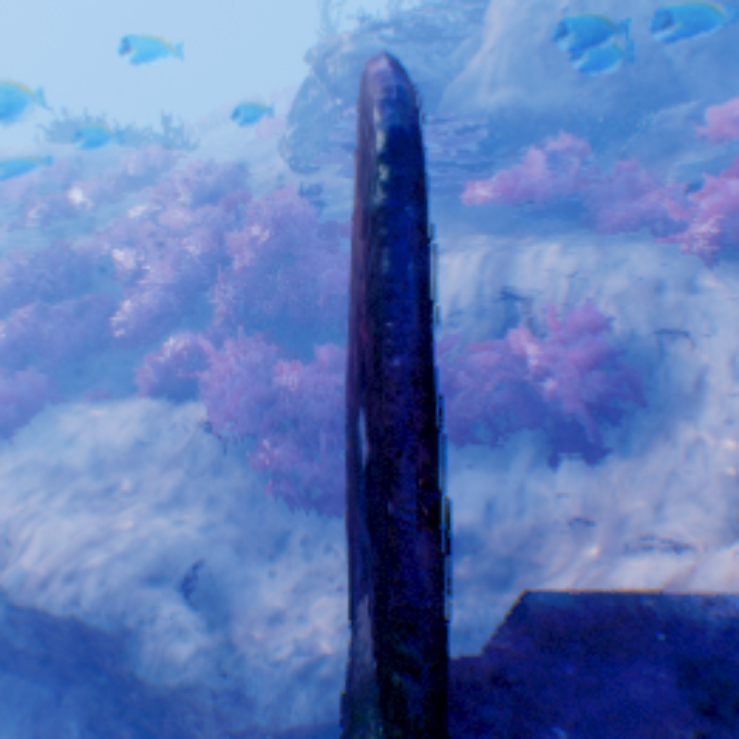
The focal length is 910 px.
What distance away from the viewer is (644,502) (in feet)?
26.7

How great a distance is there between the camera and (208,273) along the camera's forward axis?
12.3 metres

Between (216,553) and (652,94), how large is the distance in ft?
29.2

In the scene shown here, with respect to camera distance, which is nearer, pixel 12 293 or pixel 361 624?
pixel 361 624

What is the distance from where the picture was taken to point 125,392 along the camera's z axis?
11.9 meters

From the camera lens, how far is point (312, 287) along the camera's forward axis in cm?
1134

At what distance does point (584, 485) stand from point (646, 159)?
5.28 metres

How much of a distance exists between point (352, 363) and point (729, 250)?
7.82 meters

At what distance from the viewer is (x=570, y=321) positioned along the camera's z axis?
9307mm

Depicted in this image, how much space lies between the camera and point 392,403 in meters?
1.85

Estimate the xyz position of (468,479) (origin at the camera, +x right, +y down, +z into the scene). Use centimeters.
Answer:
(92, 103, 934)

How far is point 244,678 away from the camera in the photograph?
7.65 meters

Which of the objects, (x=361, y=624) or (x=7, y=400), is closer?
(x=361, y=624)

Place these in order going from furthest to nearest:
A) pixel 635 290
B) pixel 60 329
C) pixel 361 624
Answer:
pixel 60 329 → pixel 635 290 → pixel 361 624

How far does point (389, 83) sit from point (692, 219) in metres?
8.66

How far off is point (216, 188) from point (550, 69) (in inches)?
220

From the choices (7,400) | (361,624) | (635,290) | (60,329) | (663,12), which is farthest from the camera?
(60,329)

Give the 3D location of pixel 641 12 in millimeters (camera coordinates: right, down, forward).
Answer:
(3794, -5132, 12852)

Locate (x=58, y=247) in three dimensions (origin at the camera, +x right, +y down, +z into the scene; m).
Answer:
(-4.90, -1.94, 13.55)

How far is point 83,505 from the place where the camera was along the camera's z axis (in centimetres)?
972

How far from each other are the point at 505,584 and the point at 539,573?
0.99ft

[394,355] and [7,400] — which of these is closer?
[394,355]

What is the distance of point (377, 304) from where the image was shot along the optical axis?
204 centimetres
